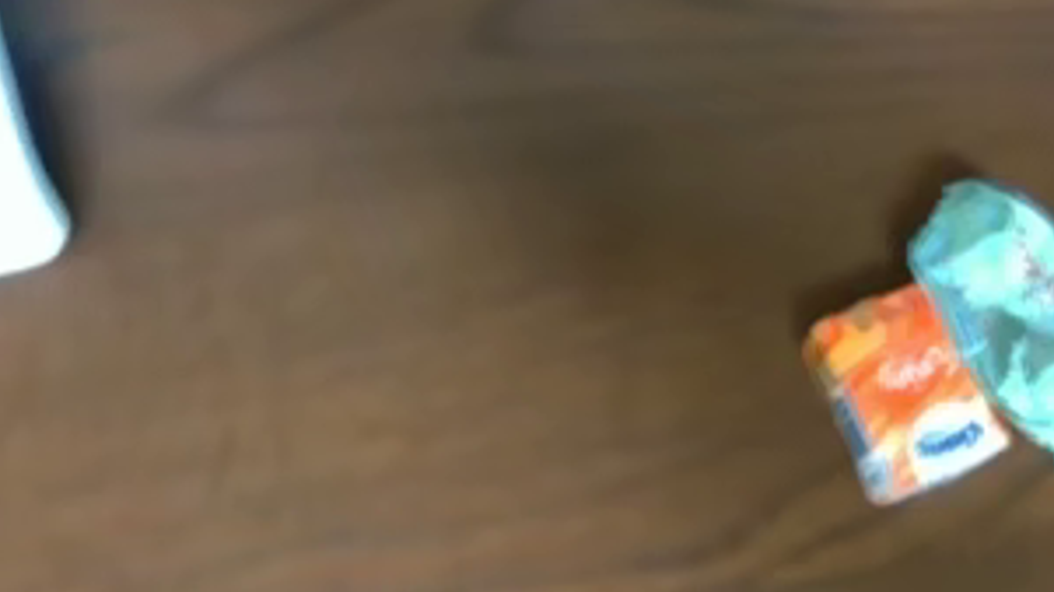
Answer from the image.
what is distance of the orange snack packet at (919,425) to the camera
Reply in plain English. Answer: Close to 17.4 in.
Before I do anything, I need to know how wide the orange snack packet at (919,425) is. Reply in plain English. Answer: Approximately 2.1 in.
Next: overall length of the orange snack packet at (919,425). Reply in plain English. Answer: It measures roughly 3.0 in.
